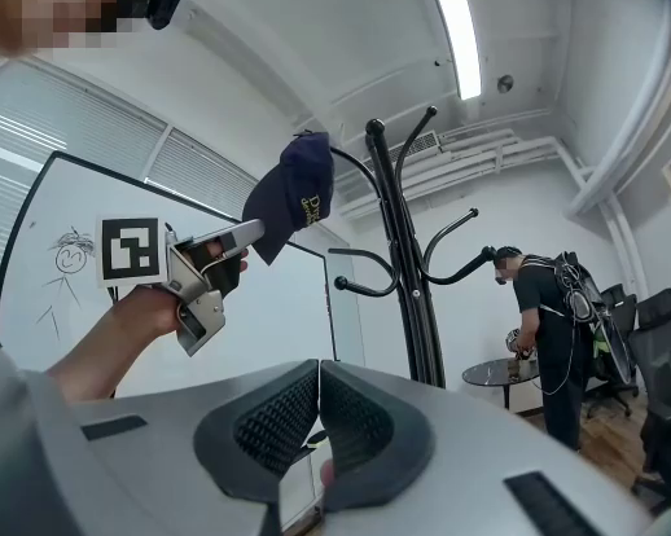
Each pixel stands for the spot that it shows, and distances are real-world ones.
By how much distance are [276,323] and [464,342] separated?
197.5 cm

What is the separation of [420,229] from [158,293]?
8.435 feet

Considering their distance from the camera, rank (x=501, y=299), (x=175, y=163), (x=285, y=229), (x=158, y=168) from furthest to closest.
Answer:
(x=501, y=299) → (x=175, y=163) → (x=158, y=168) → (x=285, y=229)

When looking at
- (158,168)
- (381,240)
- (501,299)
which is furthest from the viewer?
(381,240)

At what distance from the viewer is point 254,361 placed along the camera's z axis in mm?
576

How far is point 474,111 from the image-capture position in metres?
1.574

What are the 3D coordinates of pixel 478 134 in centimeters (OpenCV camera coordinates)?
(168.0, -154.8, 176.3)

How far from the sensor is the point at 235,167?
116.3 cm

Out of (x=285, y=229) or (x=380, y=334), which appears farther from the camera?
(x=380, y=334)

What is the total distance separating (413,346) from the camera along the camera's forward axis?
29.1 cm

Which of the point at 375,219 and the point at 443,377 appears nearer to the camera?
the point at 443,377

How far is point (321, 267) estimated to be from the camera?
1.051 metres

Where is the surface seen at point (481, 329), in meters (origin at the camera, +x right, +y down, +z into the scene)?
(1.501, 0.621, 1.731)

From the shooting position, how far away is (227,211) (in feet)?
3.498

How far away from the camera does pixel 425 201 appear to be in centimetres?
238.6

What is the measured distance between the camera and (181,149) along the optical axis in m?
0.845

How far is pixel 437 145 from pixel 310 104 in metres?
1.369

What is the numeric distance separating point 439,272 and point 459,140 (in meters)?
1.528

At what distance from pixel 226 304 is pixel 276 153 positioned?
5.493ft

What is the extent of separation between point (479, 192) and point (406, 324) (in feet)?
8.476

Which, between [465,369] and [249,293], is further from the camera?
[465,369]

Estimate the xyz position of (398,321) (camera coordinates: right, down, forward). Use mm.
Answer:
(675, 572, 2023)

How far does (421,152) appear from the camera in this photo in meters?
1.787
